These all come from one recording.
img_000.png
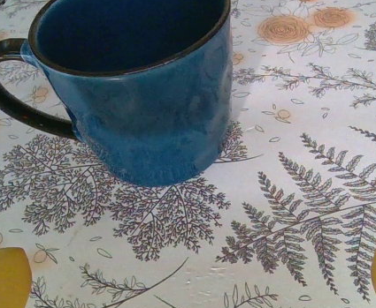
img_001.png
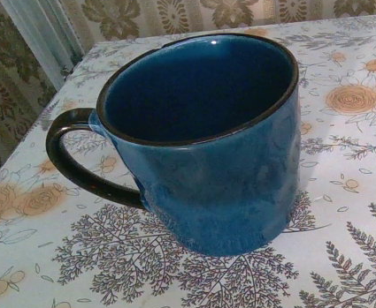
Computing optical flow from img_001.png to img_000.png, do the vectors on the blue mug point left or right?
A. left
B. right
A
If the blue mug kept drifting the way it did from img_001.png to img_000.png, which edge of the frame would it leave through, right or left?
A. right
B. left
B
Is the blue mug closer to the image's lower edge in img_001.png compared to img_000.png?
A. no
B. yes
B
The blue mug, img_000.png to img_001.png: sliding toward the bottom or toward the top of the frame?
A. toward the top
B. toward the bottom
B
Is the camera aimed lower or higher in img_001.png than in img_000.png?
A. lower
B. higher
B
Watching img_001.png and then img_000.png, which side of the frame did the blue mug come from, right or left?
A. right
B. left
A
